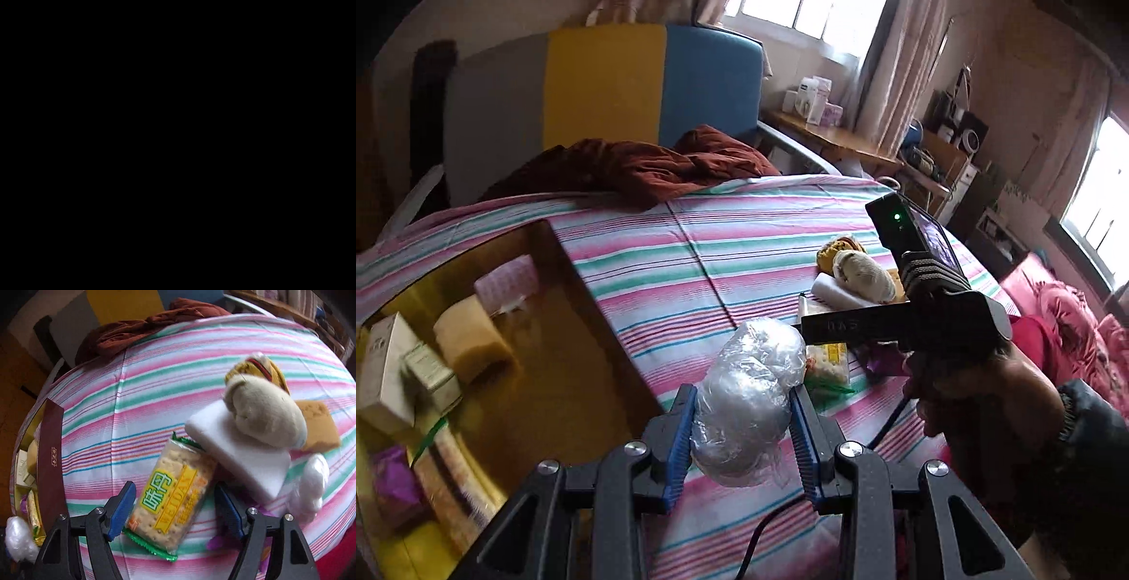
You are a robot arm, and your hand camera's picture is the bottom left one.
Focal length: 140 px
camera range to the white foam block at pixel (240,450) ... 9.4 cm.
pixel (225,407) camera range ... 11.7 cm.
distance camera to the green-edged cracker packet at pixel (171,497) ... 10.4 cm.
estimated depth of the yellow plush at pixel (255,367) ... 9.9 cm.
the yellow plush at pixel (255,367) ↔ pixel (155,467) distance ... 13.3 cm.
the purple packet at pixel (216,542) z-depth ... 9.7 cm.
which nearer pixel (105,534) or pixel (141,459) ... Pixel (105,534).
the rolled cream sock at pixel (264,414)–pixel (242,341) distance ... 22.4 cm.
